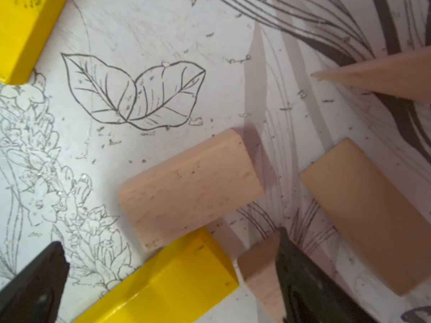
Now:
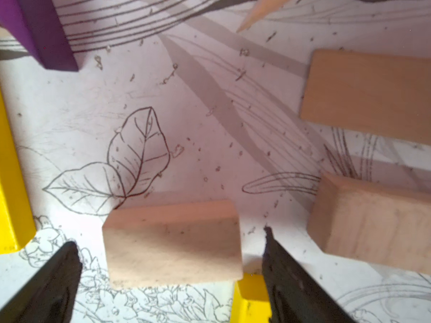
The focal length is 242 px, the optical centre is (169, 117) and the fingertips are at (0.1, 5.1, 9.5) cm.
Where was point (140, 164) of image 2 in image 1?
[159, 106]
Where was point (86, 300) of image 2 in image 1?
[20, 176]
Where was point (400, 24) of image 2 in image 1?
[407, 170]
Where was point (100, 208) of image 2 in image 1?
[98, 112]
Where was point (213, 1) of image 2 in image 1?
[313, 37]
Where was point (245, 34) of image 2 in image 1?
[313, 82]
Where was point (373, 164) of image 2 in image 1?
[317, 248]
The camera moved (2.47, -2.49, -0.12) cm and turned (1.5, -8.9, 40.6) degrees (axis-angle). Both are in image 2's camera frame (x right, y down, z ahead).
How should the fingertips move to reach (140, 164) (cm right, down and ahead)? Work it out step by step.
In image 1: (159, 106)
Lens distortion: small
Corrected for the turn = (159, 106) rotated by (-1.5, 8.9, -40.6) degrees = (191, 108)
Disparity in y = 108 − 164 = -56 px
Pixels from centre = 108 − 117 = -9 px
Depth = (focal length × move down − pixels from centre × move ahead) ÷ disparity = (242 × (-2.49) − (-9) × (-0.12)) ÷ (-56) = (-602.58 − 1.08) ÷ (-56) = -603.66 ÷ (-56) = 10.8 cm
Right of the camera = (x − centre x) × depth ÷ focal length = (140 − 169) × 10.8 ÷ 242 = -1.3 cm
Down from the camera = (y − centre y) × depth ÷ focal length = (164 − 117) × 10.8 ÷ 242 = 2.1 cm
Offset = (right, down, depth) − fingertips = (-1.3, 2.1, 10.8) − (0.1, 5.1, 9.5) = (-1.4, -3.0, 1.3) cm
Is that point where the fingertips would close? no
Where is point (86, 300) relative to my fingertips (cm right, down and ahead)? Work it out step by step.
In image 1: (20, 176)
Lens distortion: small, but non-square pixels can throw off triangulation
Depth ≈ 12.7 cm
Right of the camera ≈ -4.4 cm
Down from the camera ≈ 9.0 cm
Offset = (right, down, depth) − fingertips = (-4.4, 9.0, 12.7) − (0.1, 5.1, 9.5) = (-4.5, 3.9, 3.2) cm
Is that point where the fingertips would close? no
